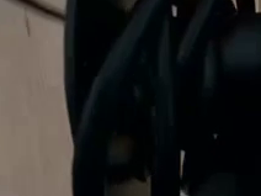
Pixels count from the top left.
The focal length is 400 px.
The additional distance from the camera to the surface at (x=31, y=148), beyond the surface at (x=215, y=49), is 28.4 cm.
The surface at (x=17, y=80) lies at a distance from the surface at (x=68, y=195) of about 12.8 cm.
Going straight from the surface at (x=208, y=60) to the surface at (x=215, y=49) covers 0.3 cm.
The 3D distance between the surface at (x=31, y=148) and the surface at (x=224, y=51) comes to 30.8 cm.
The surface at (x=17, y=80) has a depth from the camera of 41.6 cm.
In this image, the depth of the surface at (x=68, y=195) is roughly 35.0 cm.
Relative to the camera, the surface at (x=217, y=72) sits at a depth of 9.5 cm.
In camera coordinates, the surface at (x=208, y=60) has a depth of 9.6 cm.
